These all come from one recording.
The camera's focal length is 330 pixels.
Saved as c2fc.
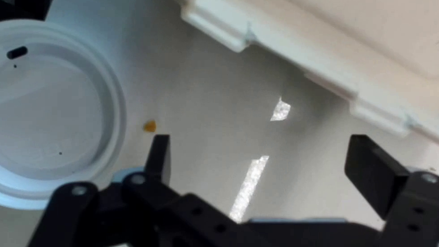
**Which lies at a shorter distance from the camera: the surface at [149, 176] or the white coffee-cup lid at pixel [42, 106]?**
The surface at [149, 176]

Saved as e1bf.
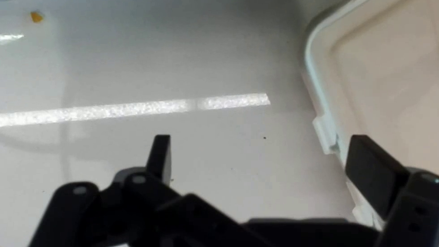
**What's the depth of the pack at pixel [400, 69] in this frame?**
26.2 cm

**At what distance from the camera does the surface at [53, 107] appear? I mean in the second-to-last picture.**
17.1 cm

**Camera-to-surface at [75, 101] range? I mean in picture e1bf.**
21.1 cm

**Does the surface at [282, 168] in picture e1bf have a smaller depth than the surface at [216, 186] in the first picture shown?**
Nope

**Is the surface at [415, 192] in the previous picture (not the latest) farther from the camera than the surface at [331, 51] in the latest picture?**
Nope

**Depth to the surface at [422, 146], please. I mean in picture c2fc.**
21.0 cm

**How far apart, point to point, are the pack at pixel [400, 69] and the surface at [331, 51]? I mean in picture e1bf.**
6.2 cm

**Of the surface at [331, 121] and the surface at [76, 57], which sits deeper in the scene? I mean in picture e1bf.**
The surface at [331, 121]

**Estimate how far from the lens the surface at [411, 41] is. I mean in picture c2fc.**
19.9 cm

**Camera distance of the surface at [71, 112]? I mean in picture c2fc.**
17.3 cm

